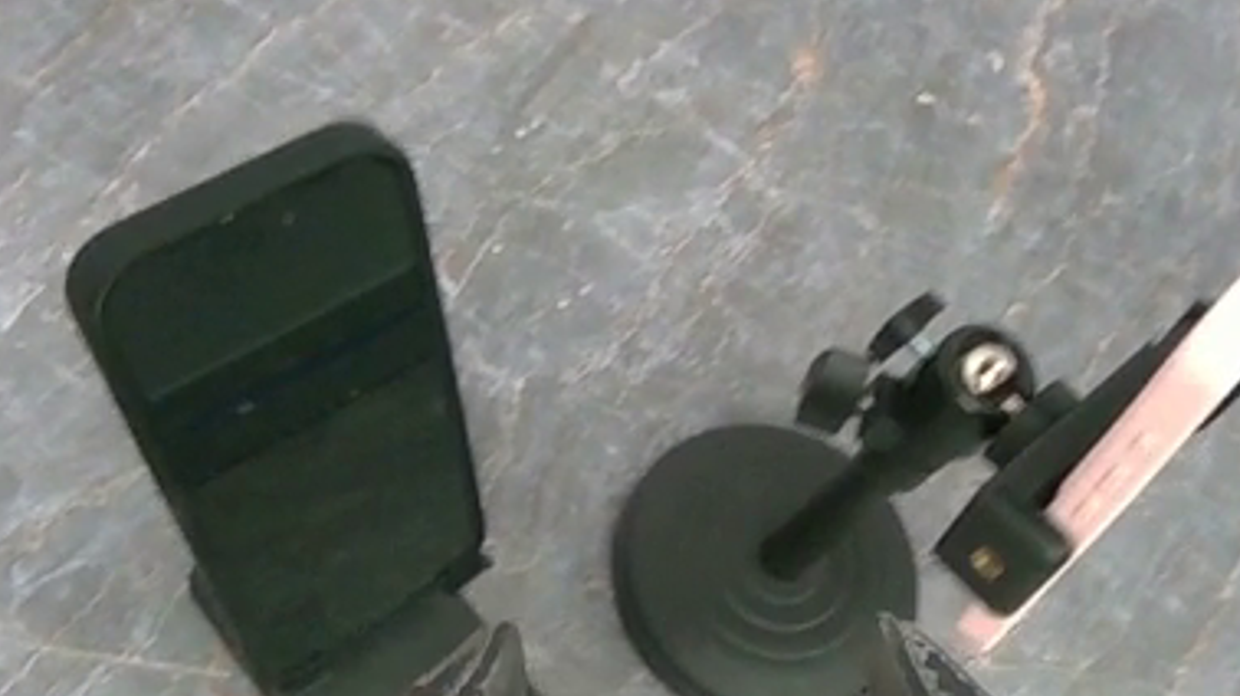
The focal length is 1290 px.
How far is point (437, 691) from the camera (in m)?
0.120
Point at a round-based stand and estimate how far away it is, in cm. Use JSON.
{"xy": [769, 651], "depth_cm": 44.1}
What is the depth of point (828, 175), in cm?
54.3
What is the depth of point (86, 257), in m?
0.240
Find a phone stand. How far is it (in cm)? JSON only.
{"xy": [257, 316], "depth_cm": 26.7}
